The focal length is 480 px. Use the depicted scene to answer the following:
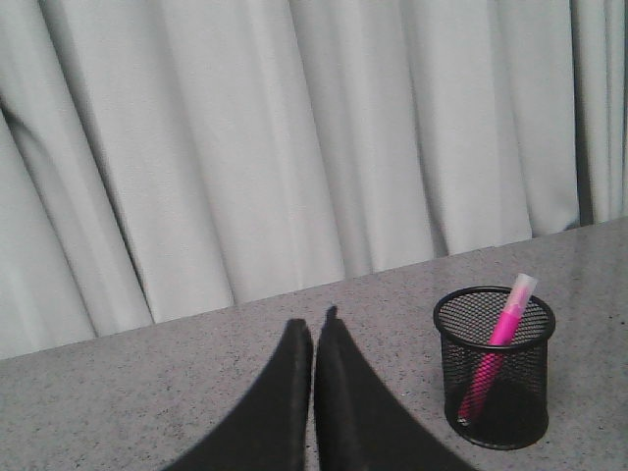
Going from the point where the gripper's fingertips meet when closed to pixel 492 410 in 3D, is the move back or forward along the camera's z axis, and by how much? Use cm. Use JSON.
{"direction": "forward", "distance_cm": 25.4}

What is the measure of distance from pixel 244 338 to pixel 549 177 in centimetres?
51.1

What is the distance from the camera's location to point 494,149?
654mm

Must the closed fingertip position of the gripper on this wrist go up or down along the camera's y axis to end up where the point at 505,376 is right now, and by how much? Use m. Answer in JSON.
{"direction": "down", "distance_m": 0.083}

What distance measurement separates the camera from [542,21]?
0.66 meters

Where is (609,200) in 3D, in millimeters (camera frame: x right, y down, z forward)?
(448, -23, 742)

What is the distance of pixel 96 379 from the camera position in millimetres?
543

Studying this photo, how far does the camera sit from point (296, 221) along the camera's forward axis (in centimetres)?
62.8

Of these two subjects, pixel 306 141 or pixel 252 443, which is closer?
pixel 252 443

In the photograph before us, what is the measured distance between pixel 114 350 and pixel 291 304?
0.22 metres

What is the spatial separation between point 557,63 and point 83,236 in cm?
67.0

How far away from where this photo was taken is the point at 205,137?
619mm

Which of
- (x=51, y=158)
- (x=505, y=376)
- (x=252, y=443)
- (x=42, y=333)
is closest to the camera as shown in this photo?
(x=252, y=443)

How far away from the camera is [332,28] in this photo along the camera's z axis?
60.0cm

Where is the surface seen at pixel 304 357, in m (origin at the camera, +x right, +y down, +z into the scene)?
(-0.002, 0.027, 0.091)

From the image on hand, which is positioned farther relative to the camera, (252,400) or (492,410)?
(492,410)

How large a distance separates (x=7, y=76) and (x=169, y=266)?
27.6cm

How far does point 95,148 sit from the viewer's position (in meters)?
0.57

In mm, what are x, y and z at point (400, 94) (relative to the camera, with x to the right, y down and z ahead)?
(111, -157, 626)

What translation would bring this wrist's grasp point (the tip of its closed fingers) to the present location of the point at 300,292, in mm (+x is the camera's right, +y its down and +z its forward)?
(-19, 72, 546)

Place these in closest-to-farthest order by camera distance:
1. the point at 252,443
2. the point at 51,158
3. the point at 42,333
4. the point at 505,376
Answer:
the point at 252,443 → the point at 505,376 → the point at 51,158 → the point at 42,333

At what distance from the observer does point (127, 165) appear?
564 mm

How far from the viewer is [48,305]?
23.64 inches

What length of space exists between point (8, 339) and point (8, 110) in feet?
0.93

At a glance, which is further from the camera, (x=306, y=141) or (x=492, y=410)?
(x=306, y=141)

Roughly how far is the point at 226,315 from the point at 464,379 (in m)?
0.35

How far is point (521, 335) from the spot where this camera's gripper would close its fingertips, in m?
0.33
